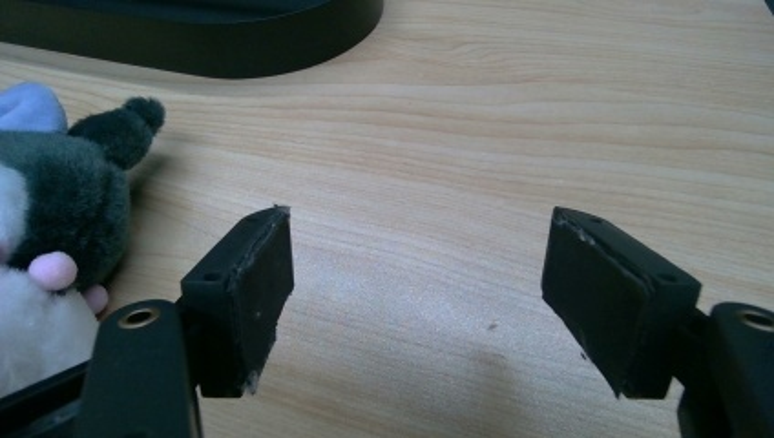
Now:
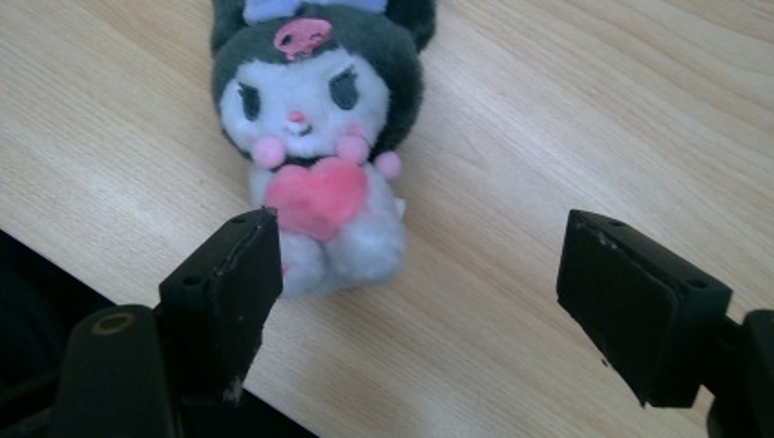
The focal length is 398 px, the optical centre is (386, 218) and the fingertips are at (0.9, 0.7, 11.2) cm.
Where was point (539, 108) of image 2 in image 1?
[308, 190]
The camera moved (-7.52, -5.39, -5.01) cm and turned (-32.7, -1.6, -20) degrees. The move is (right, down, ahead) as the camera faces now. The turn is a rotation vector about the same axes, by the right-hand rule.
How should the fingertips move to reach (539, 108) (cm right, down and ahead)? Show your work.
Same point in image 1: (308, 190)
Lens distortion: small
With the camera's turn undone = (308, 190) rotated by (32.7, 1.6, 20) degrees = (366, -106)
Disparity in y = -106 - 108 = -214 px
Pixels from centre = -106 - 218 = -324 px
Depth = (focal length * move down - pixels from centre * move ahead) / disparity = (398 * (-5.39) - (-324) * (-5.01)) / (-214) = (-2145.22 - 1623.24) / (-214) = -3768.46 / (-214) = 17.6 cm
Right of the camera = (x - centre x) * depth / focal length = (539 - 386) * 17.6 / 398 = 6.8 cm
Down from the camera = (y - centre y) * depth / focal length = (108 - 218) * 17.6 / 398 = -4.9 cm
From the fingertips = (right, down, depth) - fingertips = (6.8, -4.9, 17.6) - (0.9, 0.7, 11.2) = (5.9, -5.6, 6.4) cm
Would closing now pinch that exact spot? no
